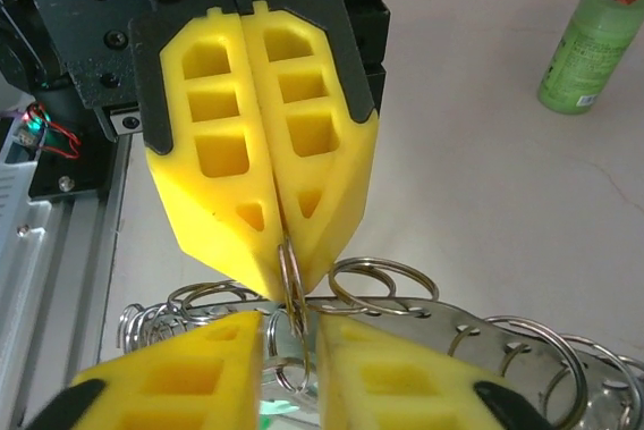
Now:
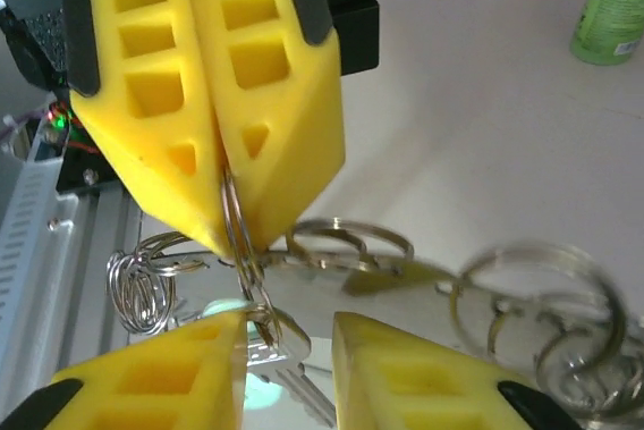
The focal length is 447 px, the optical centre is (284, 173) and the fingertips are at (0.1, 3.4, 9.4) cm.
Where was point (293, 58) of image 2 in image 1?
[341, 132]
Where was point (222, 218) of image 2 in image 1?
[279, 266]
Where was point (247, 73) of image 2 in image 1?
[300, 141]
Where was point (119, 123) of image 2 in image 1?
[193, 180]
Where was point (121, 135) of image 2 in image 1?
[195, 192]
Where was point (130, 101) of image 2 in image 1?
[194, 159]
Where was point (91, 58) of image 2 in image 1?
[164, 119]
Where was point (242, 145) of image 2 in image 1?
[297, 205]
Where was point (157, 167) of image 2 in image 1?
[227, 221]
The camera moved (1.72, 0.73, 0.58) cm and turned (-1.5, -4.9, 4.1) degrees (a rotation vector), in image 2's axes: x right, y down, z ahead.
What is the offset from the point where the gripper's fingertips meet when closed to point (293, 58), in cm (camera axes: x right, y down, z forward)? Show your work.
Same point in image 1: (341, 132)
Lens distortion: small
Without the rotation = (341, 132) rotated by (1.5, 4.9, -4.1) degrees = (377, 114)
Disparity in x = 377 − 293 = 84 px
Pixels from centre = 377 − 284 = 93 px
Depth = (focal length × move right − pixels from centre × move ahead) / disparity = (447 × 1.72 − 93 × 0.58) / 84 = (768.84 − 53.94) / 84 = 714.9 / 84 = 8.5 cm
Right of the camera = (x − centre x) × depth / focal length = (293 − 284) × 8.5 / 447 = 0.2 cm
Down from the camera = (y − centre y) × depth / focal length = (58 − 173) × 8.5 / 447 = -2.2 cm
Offset = (right, down, depth) − fingertips = (0.2, -2.2, 8.5) − (0.1, 3.4, 9.4) = (0.1, -5.6, -0.9) cm
Is that point where the fingertips would close? no
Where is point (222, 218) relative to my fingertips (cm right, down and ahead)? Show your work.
Same point in image 1: (279, 266)
Lens distortion: small
Without the rotation = (279, 266) rotated by (1.5, 4.9, -4.1) degrees = (323, 253)
Disparity in x = 323 − 222 = 101 px
Pixels from centre = 323 − 284 = 39 px
Depth = (focal length × move right − pixels from centre × move ahead) / disparity = (447 × 1.72 − 39 × 0.58) / 101 = (768.84 − 22.62) / 101 = 746.22 / 101 = 7.4 cm
Right of the camera = (x − centre x) × depth / focal length = (222 − 284) × 7.4 / 447 = -1.0 cm
Down from the camera = (y − centre y) × depth / focal length = (218 − 173) × 7.4 / 447 = 0.7 cm
Offset = (right, down, depth) − fingertips = (-1.0, 0.7, 7.4) − (0.1, 3.4, 9.4) = (-1.1, -2.7, -2.0) cm
Is that point where the fingertips would close? no
